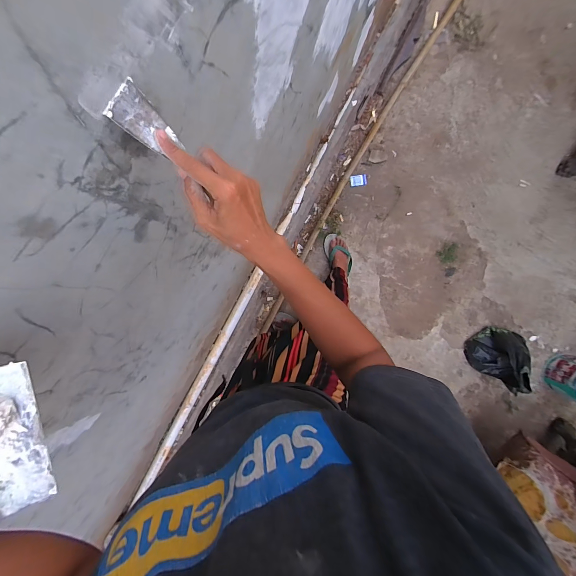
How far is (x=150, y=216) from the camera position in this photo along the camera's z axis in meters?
0.394

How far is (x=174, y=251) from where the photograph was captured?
0.512 meters

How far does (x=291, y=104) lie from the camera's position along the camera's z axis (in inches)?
26.49

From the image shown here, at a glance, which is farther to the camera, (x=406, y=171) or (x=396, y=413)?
(x=406, y=171)

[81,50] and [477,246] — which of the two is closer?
[81,50]

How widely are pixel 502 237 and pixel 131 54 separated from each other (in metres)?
1.432

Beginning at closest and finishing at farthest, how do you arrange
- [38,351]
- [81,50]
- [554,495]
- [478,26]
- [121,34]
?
[81,50], [121,34], [38,351], [554,495], [478,26]

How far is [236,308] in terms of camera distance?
1301 millimetres

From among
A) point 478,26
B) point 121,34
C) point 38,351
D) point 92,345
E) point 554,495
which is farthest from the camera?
point 478,26

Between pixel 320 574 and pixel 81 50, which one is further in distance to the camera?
pixel 81 50

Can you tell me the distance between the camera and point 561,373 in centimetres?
125.4

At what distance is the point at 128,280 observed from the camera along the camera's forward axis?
1.392ft

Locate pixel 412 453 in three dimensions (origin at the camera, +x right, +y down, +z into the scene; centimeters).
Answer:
(9.3, 12.3, 21.9)

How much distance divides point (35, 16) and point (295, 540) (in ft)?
1.207

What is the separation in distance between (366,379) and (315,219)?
103.9cm

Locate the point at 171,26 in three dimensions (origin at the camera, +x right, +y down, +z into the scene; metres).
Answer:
(-0.108, -0.242, 0.274)

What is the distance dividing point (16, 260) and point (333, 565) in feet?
1.072

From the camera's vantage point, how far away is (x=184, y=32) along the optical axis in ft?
0.950

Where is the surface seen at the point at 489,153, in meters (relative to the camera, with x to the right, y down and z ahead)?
(0.862, -0.576, 1.261)

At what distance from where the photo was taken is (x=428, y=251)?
4.259 ft

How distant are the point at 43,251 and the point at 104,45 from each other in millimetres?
178

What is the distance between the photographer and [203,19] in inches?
12.01

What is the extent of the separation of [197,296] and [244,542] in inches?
24.19
